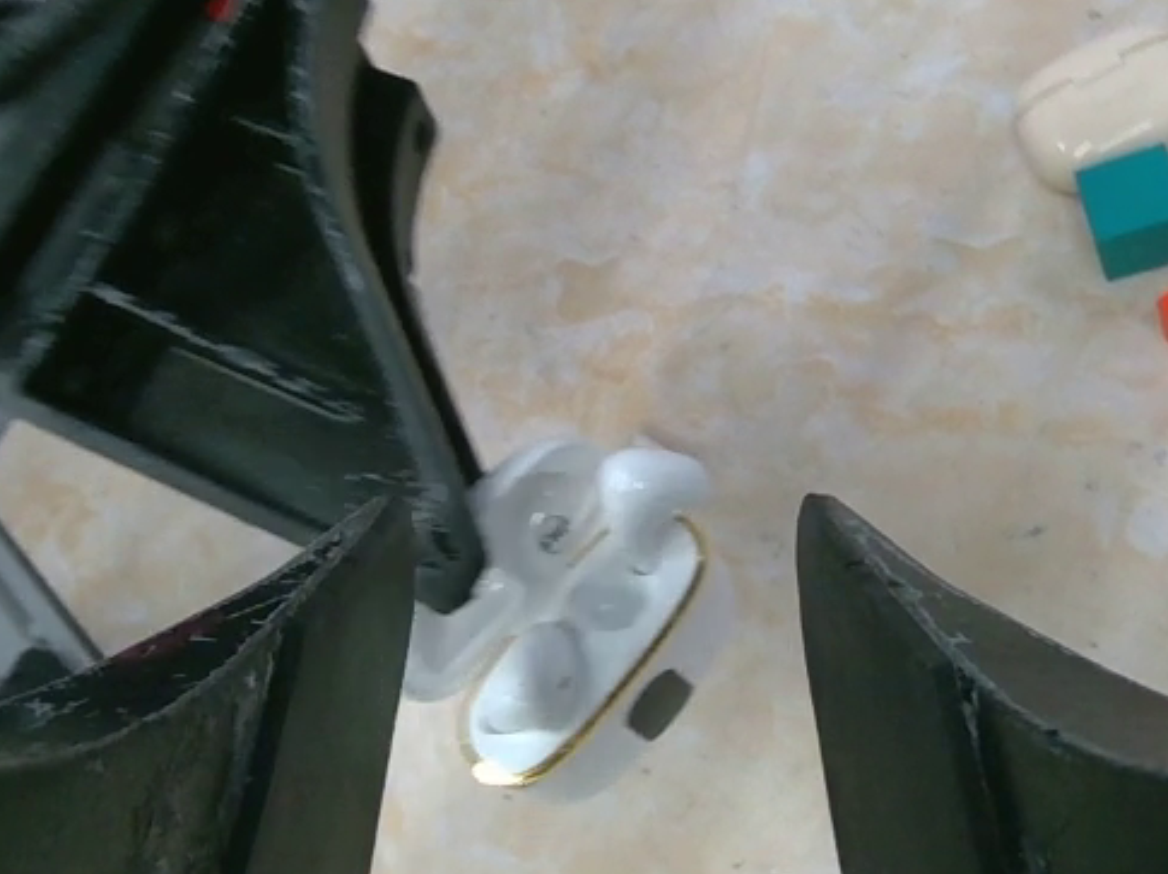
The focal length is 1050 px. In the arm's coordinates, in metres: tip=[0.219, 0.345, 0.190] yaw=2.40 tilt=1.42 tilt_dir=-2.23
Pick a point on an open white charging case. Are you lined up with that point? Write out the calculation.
Open white charging case: pixel (576, 677)
Spot straight below the gripper: (691, 575)
Offset right in the picture ≈ -0.019 m
Offset up in the picture ≈ -0.015 m
Picture right, in the arm's axes = (cos(yaw), sin(yaw)) = (cos(2.40), sin(2.40)) = (-0.737, 0.675)
Picture up, in the arm's axes = (-sin(yaw), cos(yaw)) = (-0.675, -0.737)
Move = offset right × picture right + offset up × picture up = -0.019 × (-0.737, 0.675) + (-0.015) × (-0.675, -0.737) = (0.024, -0.002) m
Goal = tip + move = (0.219, 0.345) + (0.024, -0.002) = (0.243, 0.343) m
Distance to move = √(0.024² + (-0.002)²) = 0.024 m
Lined up (within 0.02 m)? 0.024 ≥ 0.02, so no
